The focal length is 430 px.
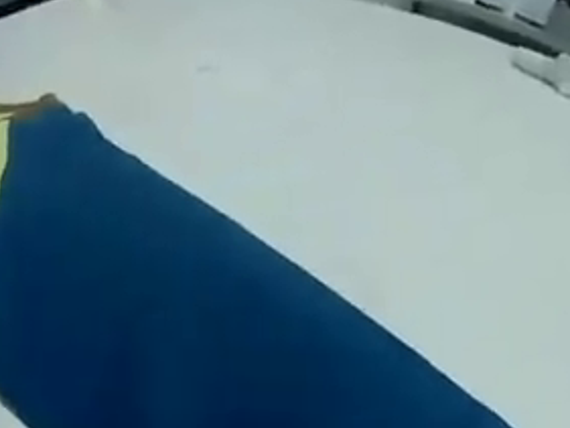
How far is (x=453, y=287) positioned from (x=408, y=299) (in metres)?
0.026

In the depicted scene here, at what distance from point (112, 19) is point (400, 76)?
445mm

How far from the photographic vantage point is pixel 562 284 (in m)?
0.194

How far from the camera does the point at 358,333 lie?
15.6 centimetres

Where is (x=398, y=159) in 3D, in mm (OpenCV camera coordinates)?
(73, -37, 270)

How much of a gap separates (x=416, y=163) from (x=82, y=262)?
206 millimetres

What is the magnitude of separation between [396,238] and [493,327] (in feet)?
0.211

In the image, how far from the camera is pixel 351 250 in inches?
7.73

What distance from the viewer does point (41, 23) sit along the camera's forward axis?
24.33 inches

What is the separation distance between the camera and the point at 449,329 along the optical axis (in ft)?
0.538

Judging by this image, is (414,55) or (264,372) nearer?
(264,372)

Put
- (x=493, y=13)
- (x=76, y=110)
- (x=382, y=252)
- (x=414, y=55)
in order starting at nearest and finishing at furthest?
(x=382, y=252), (x=76, y=110), (x=414, y=55), (x=493, y=13)

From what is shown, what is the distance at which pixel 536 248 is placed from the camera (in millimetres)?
216

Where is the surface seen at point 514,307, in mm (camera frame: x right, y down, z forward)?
(108, 39, 178)

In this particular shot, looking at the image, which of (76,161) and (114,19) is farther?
(114,19)

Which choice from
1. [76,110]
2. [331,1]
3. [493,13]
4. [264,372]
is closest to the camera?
[264,372]

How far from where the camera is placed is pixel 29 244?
0.177 metres

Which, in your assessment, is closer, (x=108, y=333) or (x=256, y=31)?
(x=108, y=333)

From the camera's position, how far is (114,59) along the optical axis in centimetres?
40.5

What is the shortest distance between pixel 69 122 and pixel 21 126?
0.043m

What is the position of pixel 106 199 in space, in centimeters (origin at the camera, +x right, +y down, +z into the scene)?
(-9.0, -1.0, 20.6)

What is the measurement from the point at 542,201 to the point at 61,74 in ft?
1.424

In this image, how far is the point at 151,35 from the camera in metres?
0.483
